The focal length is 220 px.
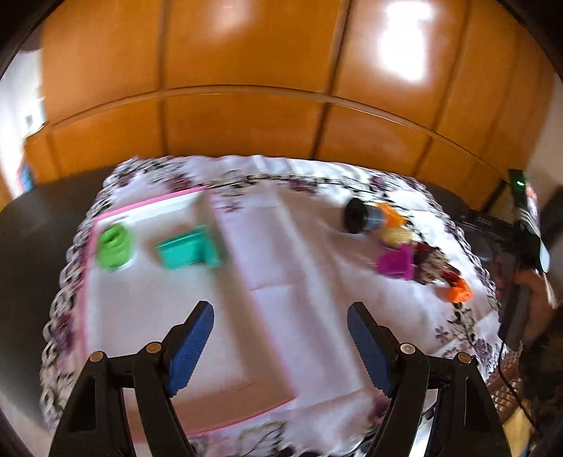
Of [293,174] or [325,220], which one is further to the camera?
[293,174]

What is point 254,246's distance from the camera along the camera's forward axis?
0.281 m

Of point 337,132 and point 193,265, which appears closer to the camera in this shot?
point 193,265

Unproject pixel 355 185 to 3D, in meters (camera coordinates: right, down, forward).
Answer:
(0.166, -0.130, 0.439)

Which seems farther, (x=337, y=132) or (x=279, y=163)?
(x=337, y=132)

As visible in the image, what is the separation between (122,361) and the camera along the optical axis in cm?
6.0

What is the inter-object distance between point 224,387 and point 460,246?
53.8cm

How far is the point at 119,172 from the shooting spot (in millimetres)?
360

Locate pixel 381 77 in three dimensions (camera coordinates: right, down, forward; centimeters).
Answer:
(25.3, -41.6, 36.8)

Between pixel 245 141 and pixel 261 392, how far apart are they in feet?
1.623

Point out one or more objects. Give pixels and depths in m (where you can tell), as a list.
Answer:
- teal block [188, 250]: 0.224 m
- green light [520, 184]

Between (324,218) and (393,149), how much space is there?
408mm

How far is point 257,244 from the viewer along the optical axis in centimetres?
28.4

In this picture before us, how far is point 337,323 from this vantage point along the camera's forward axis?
0.741 feet

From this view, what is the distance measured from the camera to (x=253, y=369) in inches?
7.00

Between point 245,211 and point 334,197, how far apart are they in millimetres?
175

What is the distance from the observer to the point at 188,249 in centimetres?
22.3

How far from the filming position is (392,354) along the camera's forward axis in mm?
67
